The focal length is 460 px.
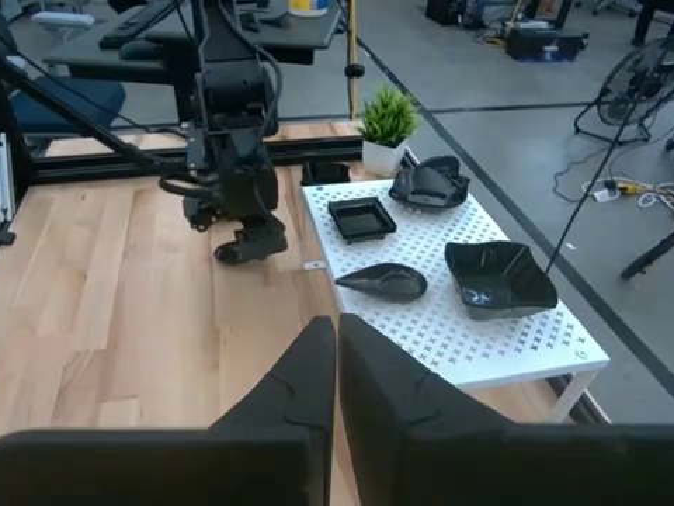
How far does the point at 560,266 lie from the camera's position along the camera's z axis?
2.13 m

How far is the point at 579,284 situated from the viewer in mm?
2040

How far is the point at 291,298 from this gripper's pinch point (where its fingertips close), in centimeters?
53.1

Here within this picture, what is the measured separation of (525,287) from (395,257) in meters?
0.13

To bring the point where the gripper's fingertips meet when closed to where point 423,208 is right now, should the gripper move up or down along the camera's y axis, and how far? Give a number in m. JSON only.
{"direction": "up", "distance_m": 0.074}

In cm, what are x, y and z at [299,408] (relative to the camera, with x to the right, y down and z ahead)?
(-0.5, 2.1, 6.2)

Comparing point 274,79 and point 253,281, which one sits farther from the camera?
point 253,281

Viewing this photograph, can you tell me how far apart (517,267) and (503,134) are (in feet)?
9.50

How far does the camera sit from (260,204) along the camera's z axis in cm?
50.6

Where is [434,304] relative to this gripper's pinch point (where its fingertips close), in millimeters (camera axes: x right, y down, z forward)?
(94, 31, 345)

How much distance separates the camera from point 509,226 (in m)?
2.32

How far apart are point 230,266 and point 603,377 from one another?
1.54 meters

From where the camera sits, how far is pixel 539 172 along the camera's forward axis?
274.2cm

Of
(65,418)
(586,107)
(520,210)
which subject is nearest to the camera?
(65,418)

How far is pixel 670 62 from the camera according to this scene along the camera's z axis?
294.2 centimetres

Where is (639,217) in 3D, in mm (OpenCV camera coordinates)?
(1536, -182, 2456)

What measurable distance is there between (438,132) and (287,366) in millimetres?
3166

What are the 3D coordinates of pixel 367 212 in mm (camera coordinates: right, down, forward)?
(34, -48, 550)

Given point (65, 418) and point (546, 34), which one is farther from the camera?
point (546, 34)

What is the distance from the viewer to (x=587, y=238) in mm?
2295

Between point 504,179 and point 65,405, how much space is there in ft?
8.47

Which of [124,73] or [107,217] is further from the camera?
[124,73]

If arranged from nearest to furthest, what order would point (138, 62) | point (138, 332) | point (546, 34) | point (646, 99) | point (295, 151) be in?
point (138, 332) < point (295, 151) < point (138, 62) < point (646, 99) < point (546, 34)

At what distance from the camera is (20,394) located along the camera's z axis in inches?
19.13

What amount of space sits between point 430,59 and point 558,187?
2.05 m

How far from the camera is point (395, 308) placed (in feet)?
1.47

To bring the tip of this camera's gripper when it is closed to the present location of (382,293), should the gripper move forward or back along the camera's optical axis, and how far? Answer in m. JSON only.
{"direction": "forward", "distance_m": 0.339}
